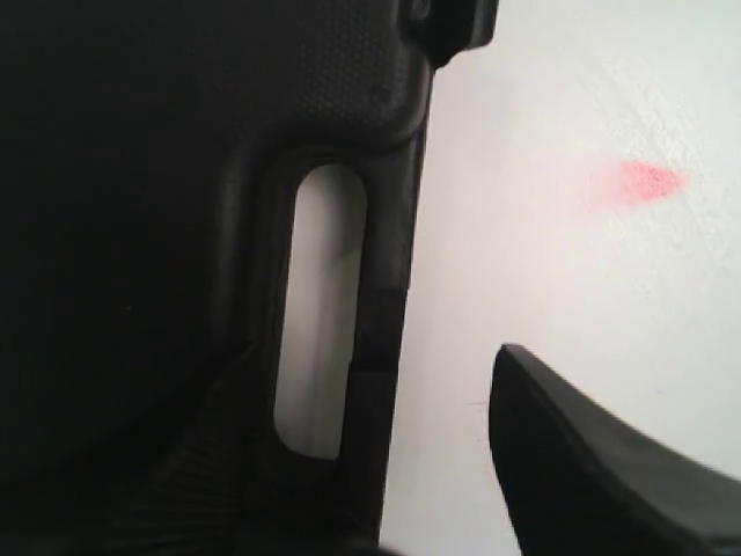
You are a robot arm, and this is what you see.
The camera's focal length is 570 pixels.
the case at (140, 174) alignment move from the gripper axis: 57 millimeters to the left and 43 millimeters up
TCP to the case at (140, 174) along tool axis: 38 millimeters
